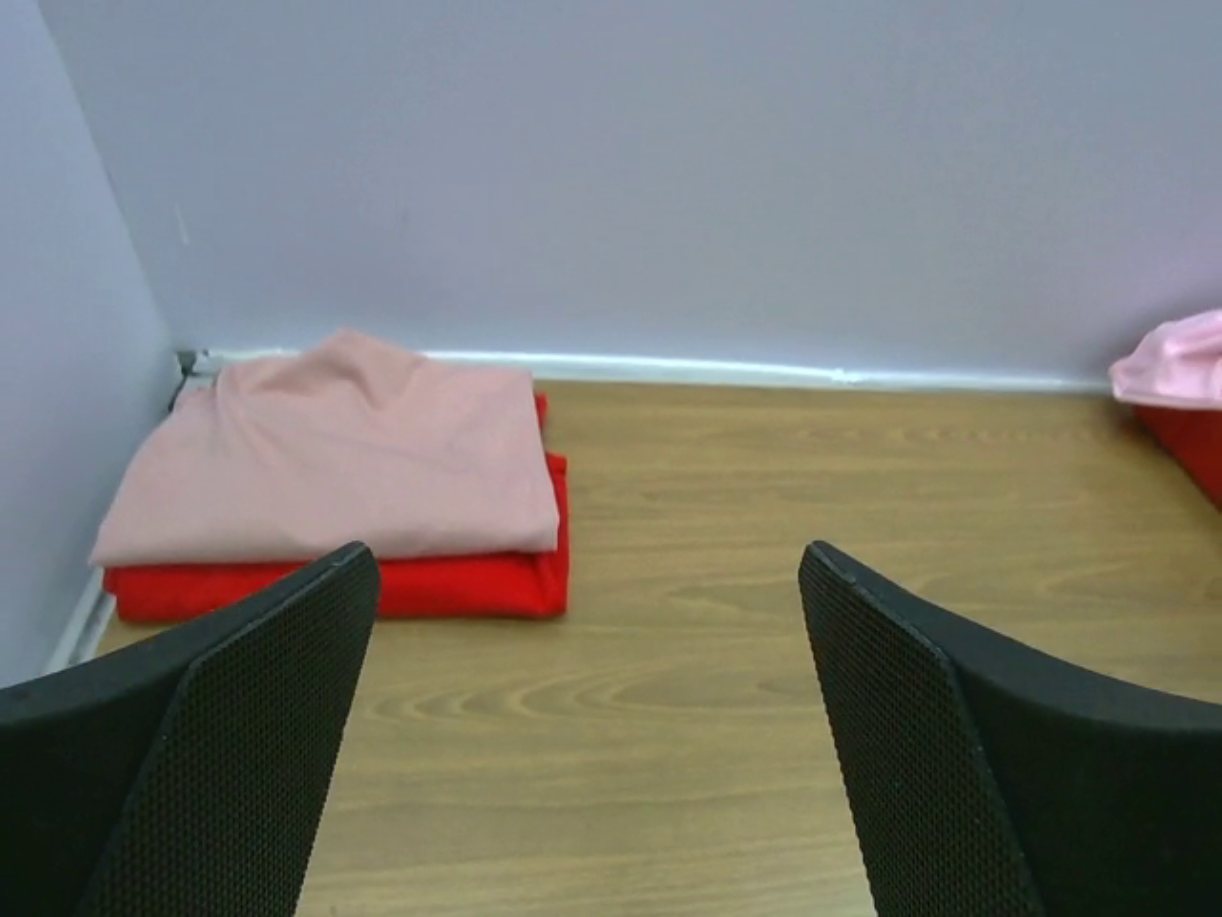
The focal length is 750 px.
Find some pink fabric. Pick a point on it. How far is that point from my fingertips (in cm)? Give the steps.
Where the fingertips would meet: at (583, 562), depth ≈ 14.9 cm
Pink fabric: at (379, 444), depth ≈ 51.8 cm
Ahead = object depth − fingertip depth = 51.8 − 14.9 = 36.9 cm
Right of the fingertips ≈ -15.8 cm
Down from the fingertips ≈ -3.5 cm
Straight-line distance = √(ahead² + right² + down²) = √(36.9² + (-15.8)² + (-3.5)²) = 40.3 cm
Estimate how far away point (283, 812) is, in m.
0.11
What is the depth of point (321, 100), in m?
0.53
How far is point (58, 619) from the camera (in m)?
0.49
